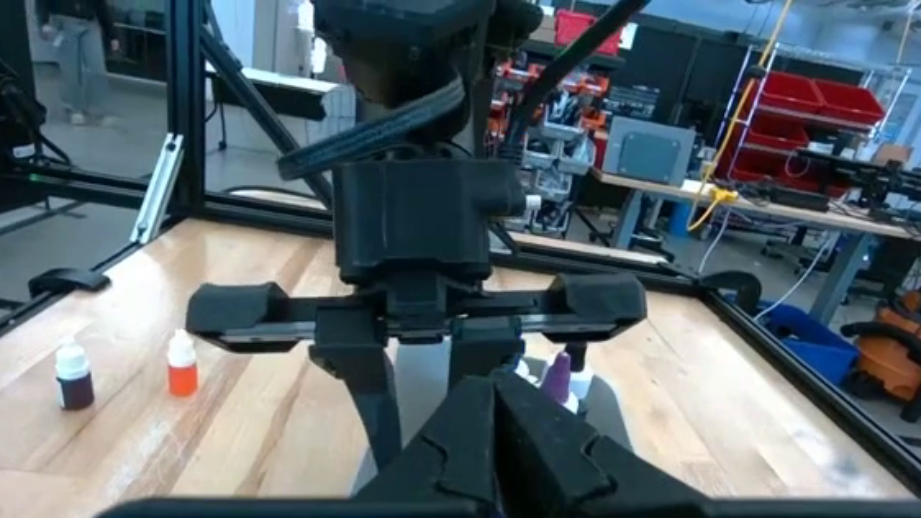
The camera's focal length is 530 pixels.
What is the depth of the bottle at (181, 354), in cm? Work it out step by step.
Physical size ≈ 4.8 cm
Opposite edges: (180, 330), (184, 395)
Apparent size = √((184 − 180)² + (395 − 330)²) = 65 px
Depth = focal length × physical size / apparent size = 530 × 4.8 / 65 = 39.1 cm
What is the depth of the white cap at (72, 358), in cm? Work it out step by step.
Physical size ≈ 2.6 cm
Opposite edges: (72, 338), (72, 379)
Apparent size = 379 − 338 = 41 px
Depth = focal length × physical size / apparent size = 530 × 2.6 / 41 = 33.6 cm
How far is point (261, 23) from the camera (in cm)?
413.1
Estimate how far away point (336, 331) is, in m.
0.211
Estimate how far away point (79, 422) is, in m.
0.335
